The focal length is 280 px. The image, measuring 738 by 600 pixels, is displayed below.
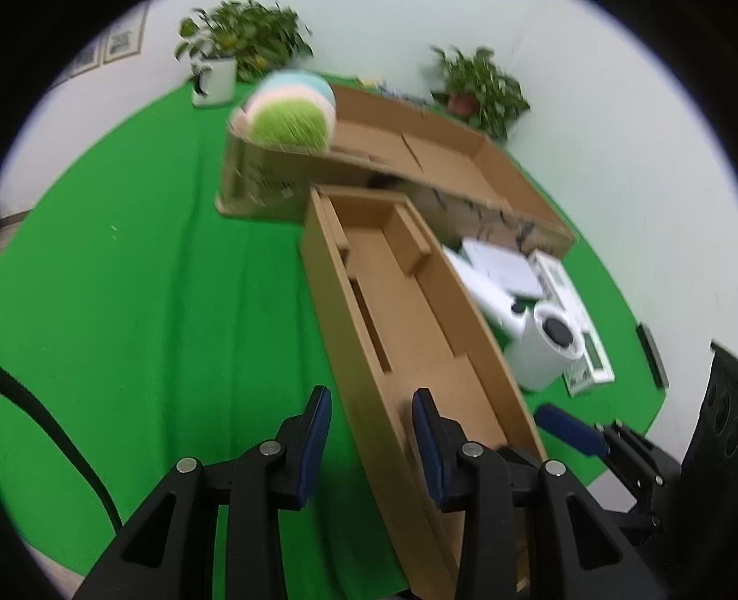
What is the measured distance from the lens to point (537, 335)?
7.41 inches

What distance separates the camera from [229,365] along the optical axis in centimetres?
15.1

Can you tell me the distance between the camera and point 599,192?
1.911ft

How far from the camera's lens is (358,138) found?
0.406 meters

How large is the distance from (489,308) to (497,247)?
12.0 cm

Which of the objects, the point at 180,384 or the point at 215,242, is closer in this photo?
the point at 180,384

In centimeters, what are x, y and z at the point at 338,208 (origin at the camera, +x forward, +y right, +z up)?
(20.8, -2.5, 8.6)

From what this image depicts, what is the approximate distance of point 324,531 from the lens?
118mm

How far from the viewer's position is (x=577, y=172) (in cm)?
64.8

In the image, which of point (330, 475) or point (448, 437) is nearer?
point (448, 437)

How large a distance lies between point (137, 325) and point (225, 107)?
0.497 meters

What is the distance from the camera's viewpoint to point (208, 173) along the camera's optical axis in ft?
0.802

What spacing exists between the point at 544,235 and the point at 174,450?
40.2cm

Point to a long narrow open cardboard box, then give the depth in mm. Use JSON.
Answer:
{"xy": [406, 323], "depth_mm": 193}

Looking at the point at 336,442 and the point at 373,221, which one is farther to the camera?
the point at 373,221

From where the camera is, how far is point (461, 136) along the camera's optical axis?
483mm

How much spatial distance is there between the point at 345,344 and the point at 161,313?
0.127 meters

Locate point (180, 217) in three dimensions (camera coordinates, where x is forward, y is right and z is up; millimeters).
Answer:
(200, -171, 91)
